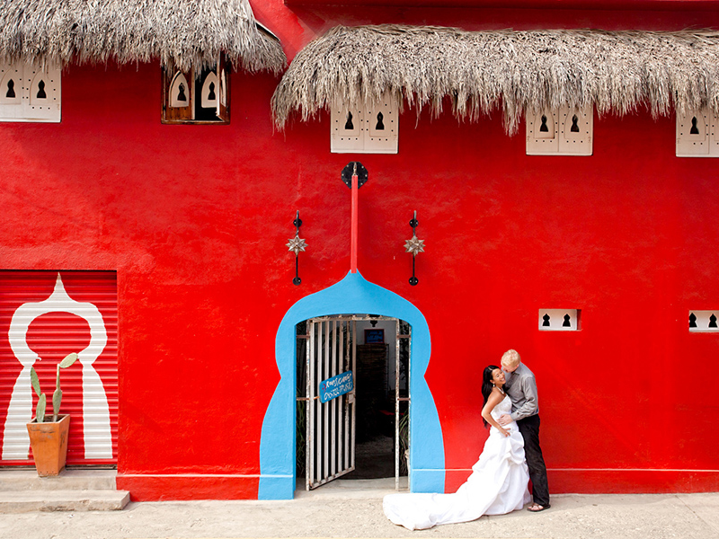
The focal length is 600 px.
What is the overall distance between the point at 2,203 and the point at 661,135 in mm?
6988

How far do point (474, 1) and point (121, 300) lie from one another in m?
4.86

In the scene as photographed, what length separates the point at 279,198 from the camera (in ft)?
20.6

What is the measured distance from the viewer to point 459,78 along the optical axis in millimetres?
5856

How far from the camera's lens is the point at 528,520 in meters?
5.82

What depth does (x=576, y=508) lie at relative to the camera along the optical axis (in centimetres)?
605

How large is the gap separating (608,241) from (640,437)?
6.95 feet

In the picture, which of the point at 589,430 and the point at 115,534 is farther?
the point at 589,430

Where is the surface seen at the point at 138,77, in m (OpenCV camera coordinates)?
(-2.32, -2.02, 6.22)

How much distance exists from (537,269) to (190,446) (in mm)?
4144

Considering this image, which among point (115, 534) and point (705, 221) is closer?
point (115, 534)

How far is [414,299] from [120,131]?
140 inches

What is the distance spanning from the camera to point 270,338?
6.29 m

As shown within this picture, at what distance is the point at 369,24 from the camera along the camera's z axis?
6328 millimetres

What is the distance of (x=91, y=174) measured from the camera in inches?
243

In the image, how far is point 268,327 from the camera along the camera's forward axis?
20.6ft

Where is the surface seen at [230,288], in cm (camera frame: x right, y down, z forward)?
(-136, 20, 626)

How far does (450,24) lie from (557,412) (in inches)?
170

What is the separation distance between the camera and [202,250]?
6.25m

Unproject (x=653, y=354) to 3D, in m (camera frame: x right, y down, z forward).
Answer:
(3.13, 0.91, 6.42)
